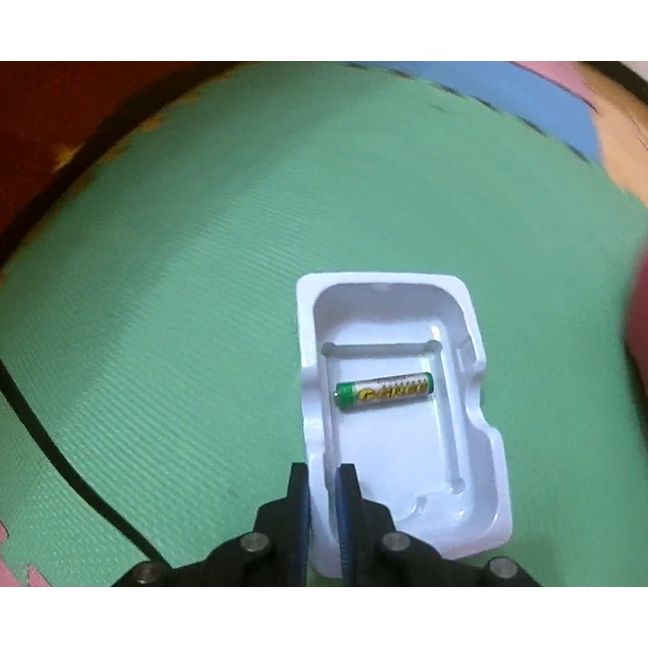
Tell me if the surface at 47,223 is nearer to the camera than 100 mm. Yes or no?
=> No.
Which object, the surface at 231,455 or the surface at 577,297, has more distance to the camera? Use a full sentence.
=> As for the surface at 231,455 and the surface at 577,297, the farther away is the surface at 577,297.
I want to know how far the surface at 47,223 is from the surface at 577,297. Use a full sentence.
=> The straight-line distance between the surface at 47,223 and the surface at 577,297 is 409 mm.
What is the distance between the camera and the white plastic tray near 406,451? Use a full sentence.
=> The white plastic tray near 406,451 is at a depth of 130 mm.
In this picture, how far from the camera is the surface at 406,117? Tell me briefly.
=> The depth at the surface at 406,117 is 270 mm.
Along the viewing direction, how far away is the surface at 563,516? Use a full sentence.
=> The range from the camera to the surface at 563,516 is 120 mm.
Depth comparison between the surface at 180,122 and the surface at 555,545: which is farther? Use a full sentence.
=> As for the surface at 180,122 and the surface at 555,545, the farther away is the surface at 180,122.
